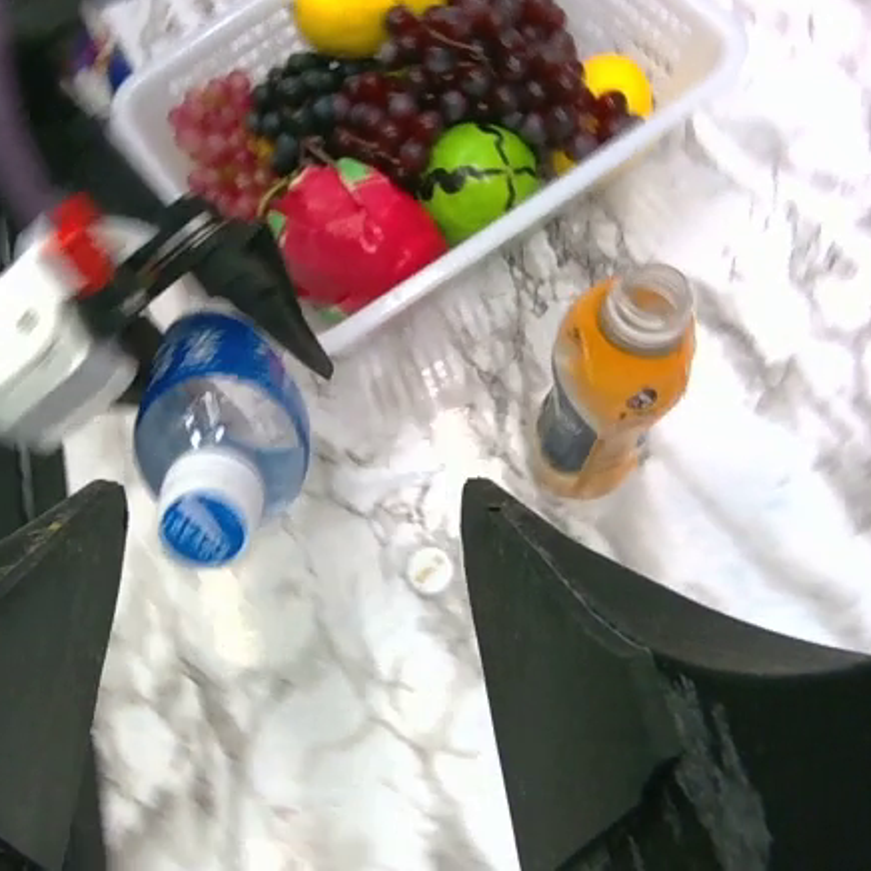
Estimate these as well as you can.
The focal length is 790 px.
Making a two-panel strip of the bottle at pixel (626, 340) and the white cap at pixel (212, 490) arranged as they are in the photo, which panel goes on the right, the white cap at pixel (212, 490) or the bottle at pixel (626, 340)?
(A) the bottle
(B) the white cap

(A) the bottle

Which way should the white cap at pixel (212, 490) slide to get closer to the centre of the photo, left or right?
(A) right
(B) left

(A) right

